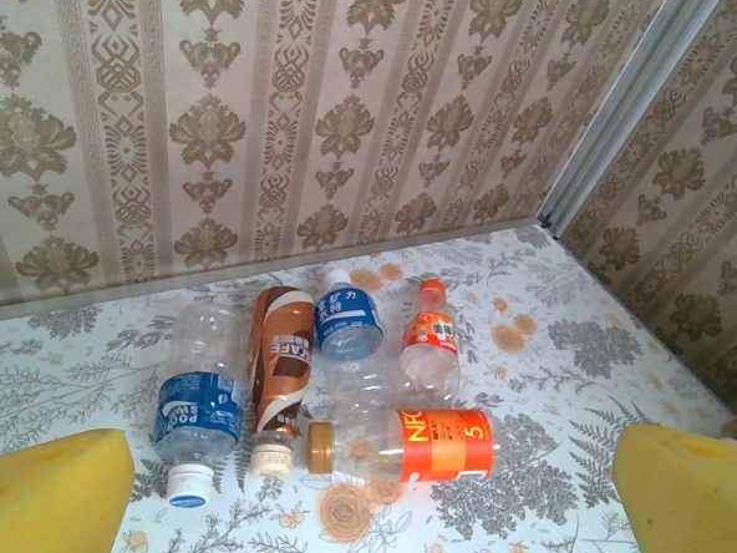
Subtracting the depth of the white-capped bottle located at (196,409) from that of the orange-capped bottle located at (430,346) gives 108 millimetres.
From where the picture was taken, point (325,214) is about 586 millimetres away.
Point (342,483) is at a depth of 405 millimetres.
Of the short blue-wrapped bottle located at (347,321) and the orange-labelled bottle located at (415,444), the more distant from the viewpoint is the short blue-wrapped bottle.
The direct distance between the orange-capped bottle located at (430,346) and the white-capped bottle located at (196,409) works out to 216 millimetres.
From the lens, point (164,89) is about 393 millimetres away.
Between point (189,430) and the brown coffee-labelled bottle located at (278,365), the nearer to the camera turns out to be point (189,430).
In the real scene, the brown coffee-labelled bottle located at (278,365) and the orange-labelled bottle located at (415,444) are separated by 129 millimetres, point to point.
